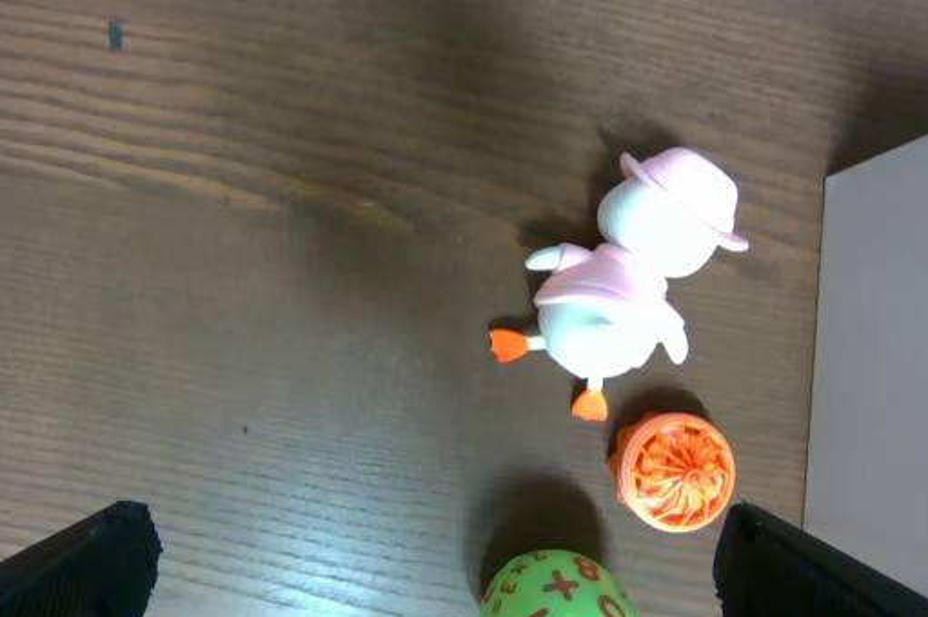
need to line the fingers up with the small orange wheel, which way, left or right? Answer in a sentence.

From the hand's current position, the small orange wheel is to the right.

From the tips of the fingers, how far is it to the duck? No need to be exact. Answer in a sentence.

The gap between the jaw tips and the duck is about 0.16 m.

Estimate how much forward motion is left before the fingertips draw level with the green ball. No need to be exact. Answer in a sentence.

Along the gripper's pointing direction, the green ball lies ahead of the fingertips by 0.08 m.

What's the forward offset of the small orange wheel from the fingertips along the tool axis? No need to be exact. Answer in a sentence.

The small orange wheel lies ahead of the gripper tips, along the gripper axis, by 0.13 m.

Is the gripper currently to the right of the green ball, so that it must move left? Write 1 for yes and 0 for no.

0

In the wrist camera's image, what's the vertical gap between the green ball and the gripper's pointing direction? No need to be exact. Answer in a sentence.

The TCP, moving up or down in the tool frame to center on the green ball, needs to go 0.12 m down.

